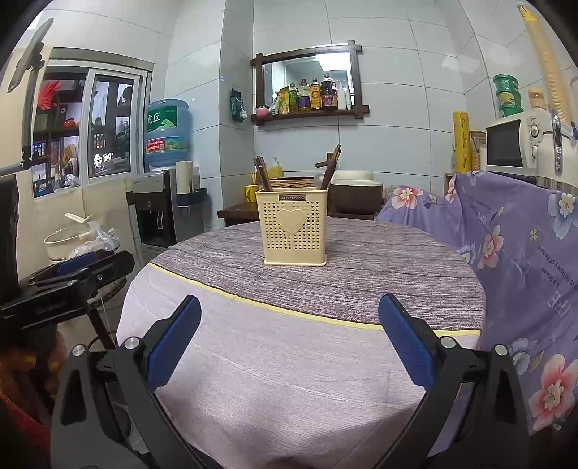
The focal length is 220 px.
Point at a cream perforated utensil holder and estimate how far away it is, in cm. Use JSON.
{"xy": [293, 227], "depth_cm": 43.8}
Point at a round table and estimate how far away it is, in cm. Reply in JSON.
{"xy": [289, 360], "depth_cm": 21.8}
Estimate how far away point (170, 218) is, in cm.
103.3
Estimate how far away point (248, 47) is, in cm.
119.7
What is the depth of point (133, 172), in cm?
108.6
